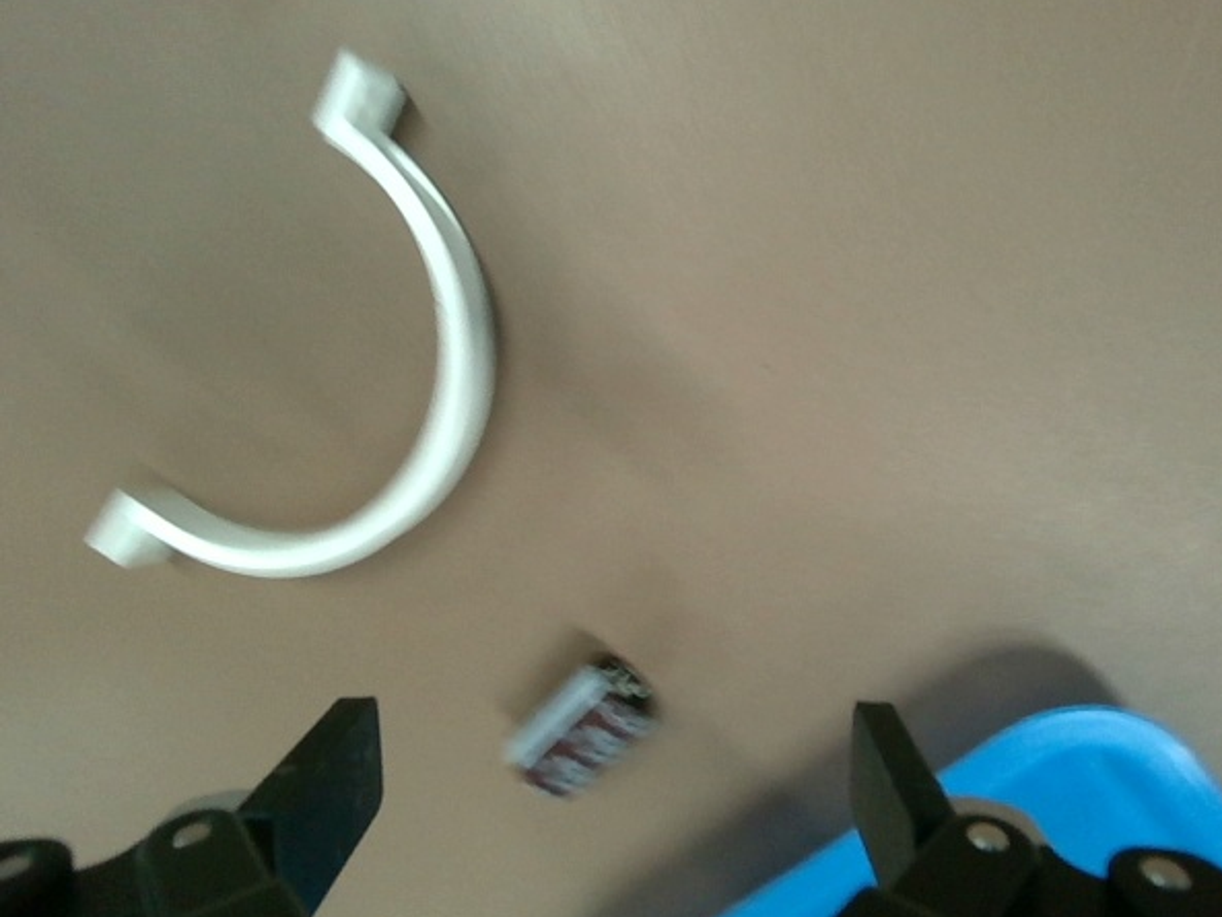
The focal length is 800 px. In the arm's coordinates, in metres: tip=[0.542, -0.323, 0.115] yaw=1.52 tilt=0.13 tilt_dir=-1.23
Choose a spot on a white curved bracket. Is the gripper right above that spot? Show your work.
White curved bracket: pixel (153, 524)
Spot straight below the gripper: (677, 569)
Gap right in the picture ≈ -0.186 m
Gap up in the picture ≈ 0.020 m
Picture right, in the arm's axes = (cos(yaw), sin(yaw)) = (cos(1.52), sin(1.52)) = (0.051, 0.999)
Picture up, in the arm's axes = (-sin(yaw), cos(yaw)) = (-0.999, 0.051)
Move = gap right · picture right + gap up · picture up = -0.186 · (0.051, 0.999) + 0.020 · (-0.999, 0.051) = (-0.029, -0.185) m
Target = tip + move = (0.542, -0.323) + (-0.029, -0.185) = (0.513, -0.508) m
Length of the move = √((-0.029)² + (-0.185)²) = 0.187 m
Lined up (within 0.02 m)? 0.187 ≥ 0.02, so no
